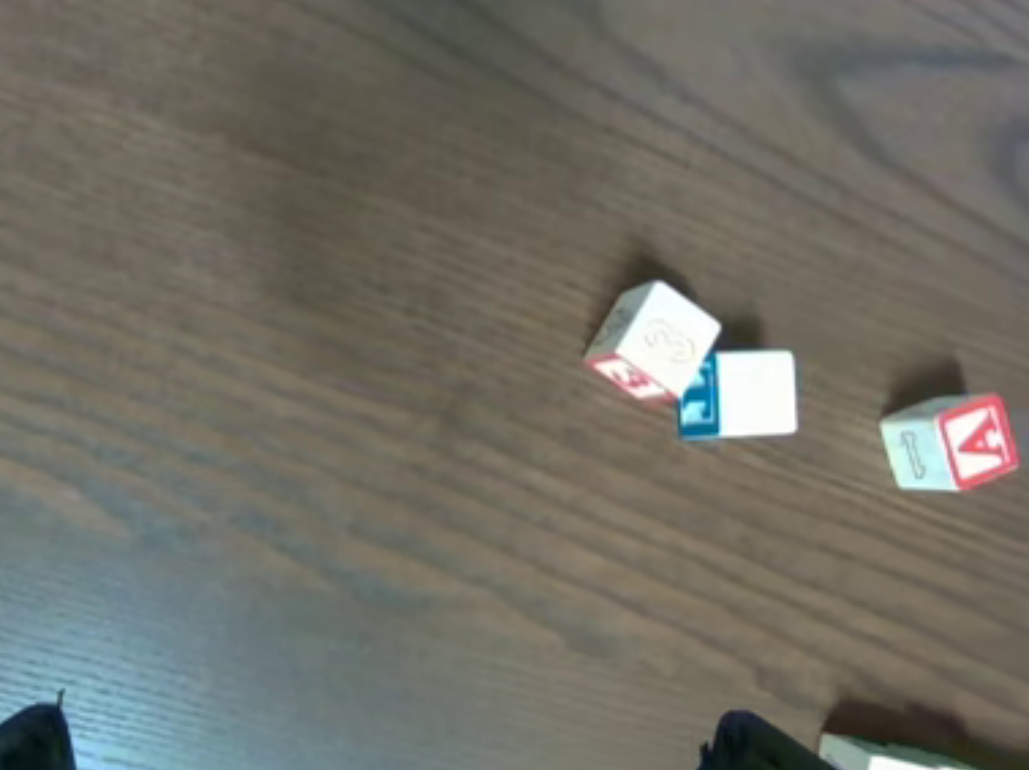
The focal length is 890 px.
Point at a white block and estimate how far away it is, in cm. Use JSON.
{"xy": [660, 333], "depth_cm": 30.7}
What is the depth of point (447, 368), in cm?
32.4
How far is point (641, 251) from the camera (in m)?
0.34
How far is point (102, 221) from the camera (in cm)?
30.3
